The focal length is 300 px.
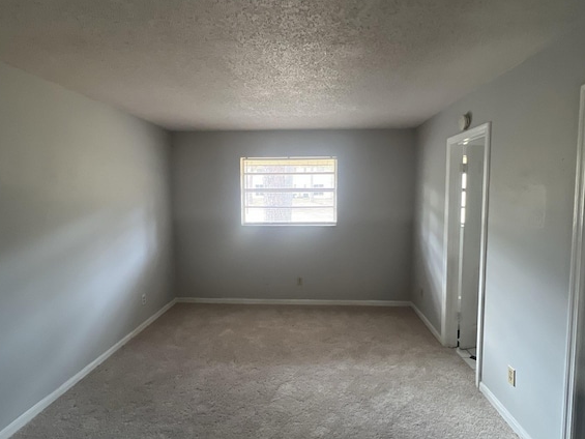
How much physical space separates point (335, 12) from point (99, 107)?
2.37 metres

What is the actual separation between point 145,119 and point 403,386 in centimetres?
370

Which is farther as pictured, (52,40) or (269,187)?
(269,187)

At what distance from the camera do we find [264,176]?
13.8ft

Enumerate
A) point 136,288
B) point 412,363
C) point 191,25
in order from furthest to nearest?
point 136,288 → point 412,363 → point 191,25

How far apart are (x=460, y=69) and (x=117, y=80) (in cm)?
241

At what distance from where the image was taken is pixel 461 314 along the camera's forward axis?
9.69 feet

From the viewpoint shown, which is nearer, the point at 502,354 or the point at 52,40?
the point at 52,40

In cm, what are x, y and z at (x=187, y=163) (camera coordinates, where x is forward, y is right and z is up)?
(417, -143, 78)

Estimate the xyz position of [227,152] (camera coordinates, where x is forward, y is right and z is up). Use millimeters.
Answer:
(4121, -881, 911)

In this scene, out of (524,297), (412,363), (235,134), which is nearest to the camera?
(524,297)

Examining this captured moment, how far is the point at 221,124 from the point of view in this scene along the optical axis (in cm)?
366

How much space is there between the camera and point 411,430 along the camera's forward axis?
1.93 meters

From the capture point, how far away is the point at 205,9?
135cm

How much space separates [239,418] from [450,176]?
2.70m

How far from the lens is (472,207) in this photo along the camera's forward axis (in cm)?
285

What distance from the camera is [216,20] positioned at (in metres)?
1.43

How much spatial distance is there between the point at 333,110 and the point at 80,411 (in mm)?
3207

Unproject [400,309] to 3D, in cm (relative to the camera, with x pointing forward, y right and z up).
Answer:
(399, 144, -119)

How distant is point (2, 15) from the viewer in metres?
1.41

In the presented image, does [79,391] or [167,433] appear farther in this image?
[79,391]

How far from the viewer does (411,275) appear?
4.04m

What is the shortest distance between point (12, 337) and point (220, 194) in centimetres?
257
